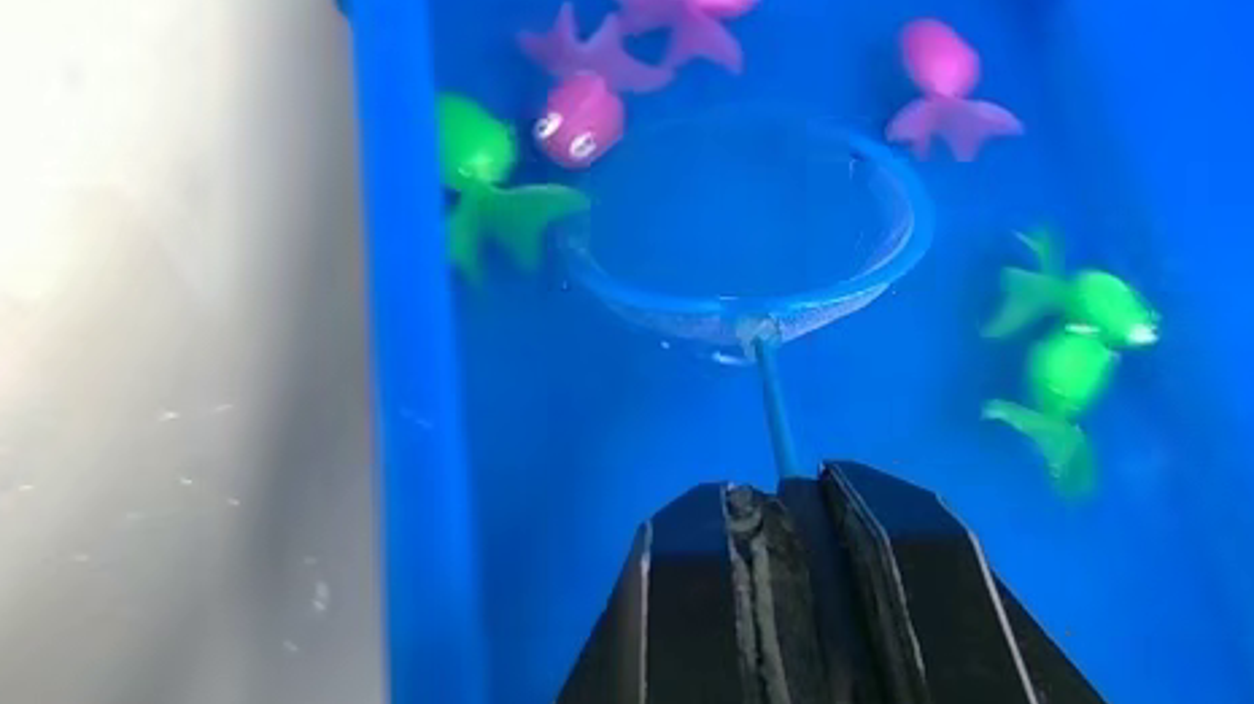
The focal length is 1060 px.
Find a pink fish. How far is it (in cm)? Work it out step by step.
Position in the image: (939, 57)
Edges: (901, 48), (971, 157)
Size in the image = √((971 − 901)² + (157 − 48)²) = 130 px
Real size ≈ 3.0 cm
Depth = focal length × real size / size in the image = 1060 × 3.0 / 130 = 24.5 cm
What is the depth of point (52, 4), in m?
0.208
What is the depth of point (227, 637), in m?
0.174
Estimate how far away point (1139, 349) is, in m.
0.237
